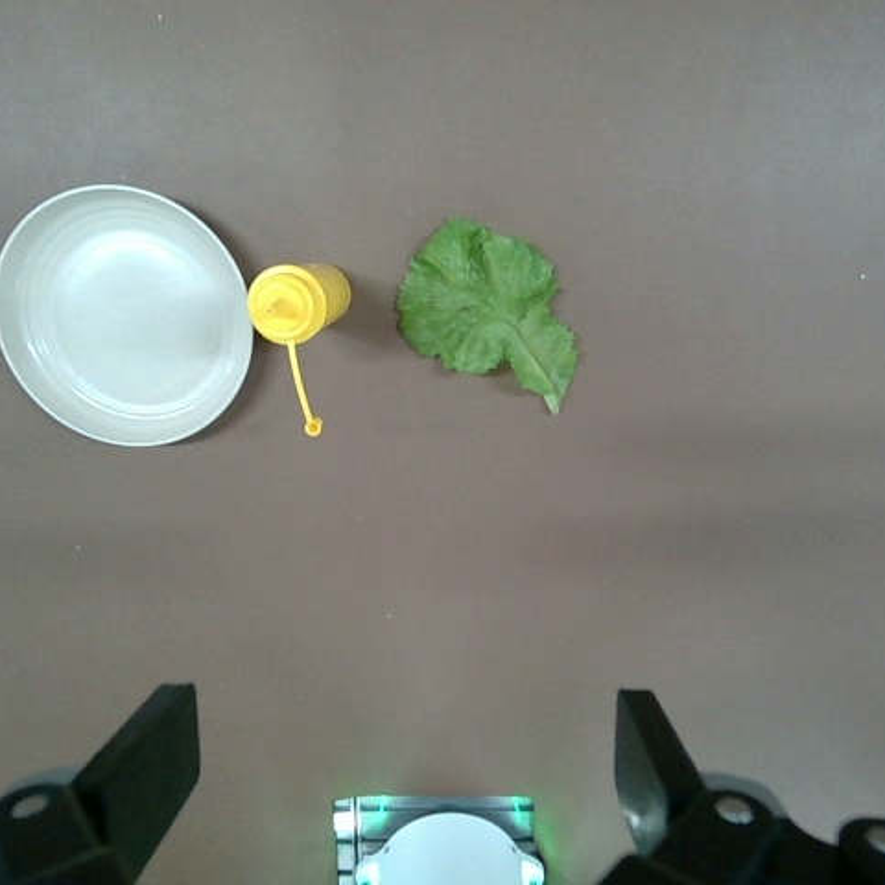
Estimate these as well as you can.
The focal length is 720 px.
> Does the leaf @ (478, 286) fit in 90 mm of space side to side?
no
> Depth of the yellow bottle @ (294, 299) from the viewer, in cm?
41.5 cm
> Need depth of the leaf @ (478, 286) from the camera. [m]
0.552 m
